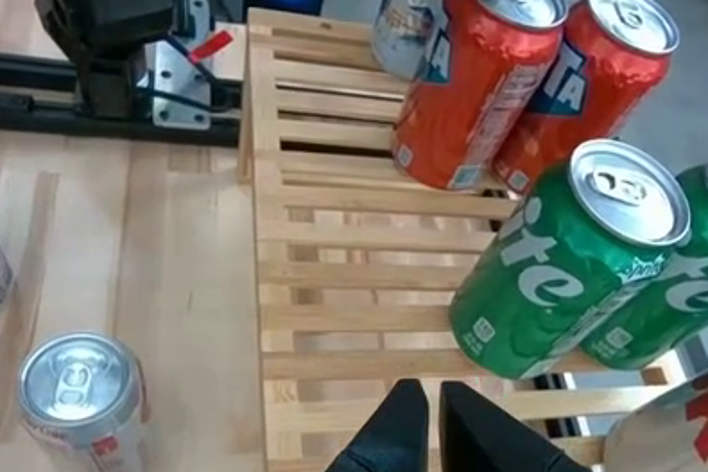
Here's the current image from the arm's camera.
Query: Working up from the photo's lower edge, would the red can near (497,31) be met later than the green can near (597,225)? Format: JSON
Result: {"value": "yes"}
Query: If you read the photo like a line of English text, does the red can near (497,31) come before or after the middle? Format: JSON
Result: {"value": "after"}
